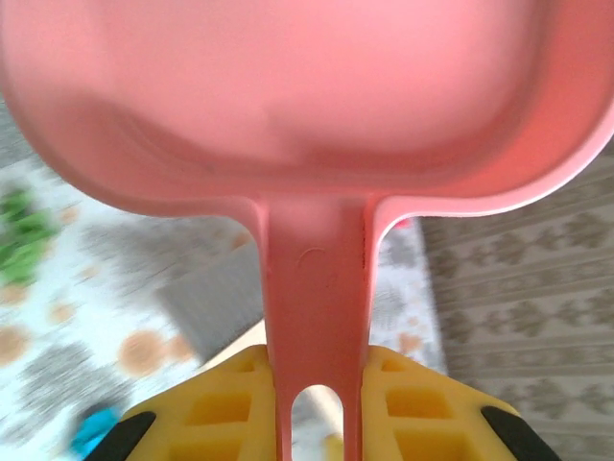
**Question:** What's the distance to the pink dustpan at x=289, y=96 from the camera position? Report lengths in cm. Digits only.
**Answer:** 10.9

**Question:** How far off is the surface at x=151, y=245 from whoever took this picture? Report lengths in cm. Digits only.
**Answer:** 38.6

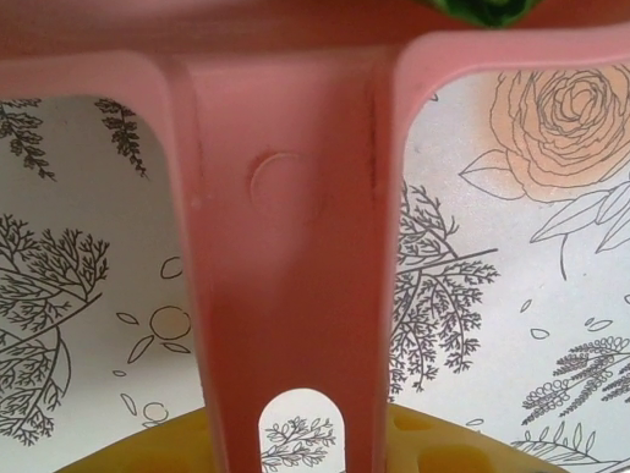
**Question:** What's the distance to the surface at x=481, y=0 from the camera position? Report lengths in cm. Digits only.
**Answer:** 6.3

**Question:** How far off is the pink dustpan at x=291, y=264 from whoever took this picture? Report lengths in cm. Digits only.
**Answer:** 6.3

